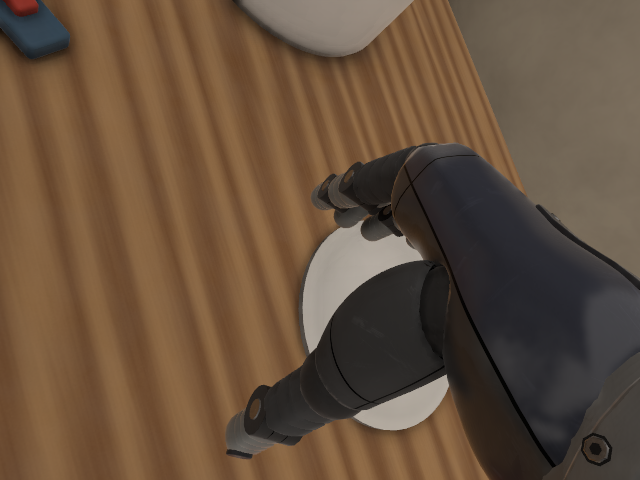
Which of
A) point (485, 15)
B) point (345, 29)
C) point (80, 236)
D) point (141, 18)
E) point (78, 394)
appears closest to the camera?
point (78, 394)

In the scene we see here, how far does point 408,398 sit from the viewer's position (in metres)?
0.55

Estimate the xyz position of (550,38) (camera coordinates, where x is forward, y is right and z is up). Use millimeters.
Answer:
(2294, 1242, 1086)

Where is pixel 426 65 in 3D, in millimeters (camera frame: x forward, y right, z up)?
(845, 211, 346)

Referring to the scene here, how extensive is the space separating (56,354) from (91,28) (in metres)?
0.34

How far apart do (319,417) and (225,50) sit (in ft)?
1.77

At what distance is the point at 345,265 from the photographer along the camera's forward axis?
55.3cm

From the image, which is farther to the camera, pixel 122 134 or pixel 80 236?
pixel 122 134

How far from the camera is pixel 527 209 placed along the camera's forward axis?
0.10m

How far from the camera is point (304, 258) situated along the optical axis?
537mm

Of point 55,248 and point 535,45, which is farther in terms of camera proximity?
point 535,45

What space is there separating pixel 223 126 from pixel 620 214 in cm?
237.6

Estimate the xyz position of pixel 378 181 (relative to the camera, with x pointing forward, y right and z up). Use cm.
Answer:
(15.8, 2.2, 2.2)

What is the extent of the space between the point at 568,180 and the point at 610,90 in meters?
0.48

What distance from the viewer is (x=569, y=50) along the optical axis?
223.9 centimetres

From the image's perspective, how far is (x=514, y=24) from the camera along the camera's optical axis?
2.42 meters

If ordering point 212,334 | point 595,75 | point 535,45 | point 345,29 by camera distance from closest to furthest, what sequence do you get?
point 212,334 < point 345,29 < point 595,75 < point 535,45

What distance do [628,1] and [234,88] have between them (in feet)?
7.70

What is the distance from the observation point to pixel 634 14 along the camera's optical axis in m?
2.01

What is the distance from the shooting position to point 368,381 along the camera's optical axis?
10.7cm

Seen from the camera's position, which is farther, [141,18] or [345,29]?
[345,29]

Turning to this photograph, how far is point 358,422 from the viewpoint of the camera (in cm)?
51.3
